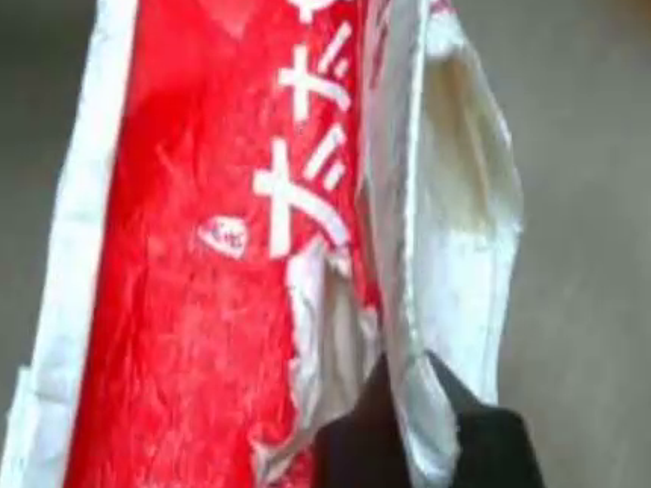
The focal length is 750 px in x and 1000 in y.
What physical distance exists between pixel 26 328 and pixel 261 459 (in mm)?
248

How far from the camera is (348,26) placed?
0.192 metres

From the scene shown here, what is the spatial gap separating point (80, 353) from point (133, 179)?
0.116ft

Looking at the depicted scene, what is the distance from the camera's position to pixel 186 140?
0.601ft

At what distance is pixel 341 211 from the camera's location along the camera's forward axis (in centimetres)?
17.5

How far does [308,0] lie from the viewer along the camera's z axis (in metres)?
0.196

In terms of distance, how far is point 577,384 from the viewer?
423mm

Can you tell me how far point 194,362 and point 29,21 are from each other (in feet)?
1.524

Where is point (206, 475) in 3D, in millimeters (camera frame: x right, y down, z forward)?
(-24, 36, 154)

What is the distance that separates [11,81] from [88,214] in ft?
1.242

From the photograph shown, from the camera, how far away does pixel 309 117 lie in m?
0.185

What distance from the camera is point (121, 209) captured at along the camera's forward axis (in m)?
0.175

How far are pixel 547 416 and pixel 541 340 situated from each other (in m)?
0.052

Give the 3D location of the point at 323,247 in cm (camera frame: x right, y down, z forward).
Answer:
(0.0, 0.1, 17.2)

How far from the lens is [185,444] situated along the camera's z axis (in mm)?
156

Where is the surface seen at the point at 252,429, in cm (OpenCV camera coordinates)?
(-1.5, 3.0, 15.7)

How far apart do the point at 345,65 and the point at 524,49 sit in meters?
0.529

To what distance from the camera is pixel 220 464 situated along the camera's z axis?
0.507ft
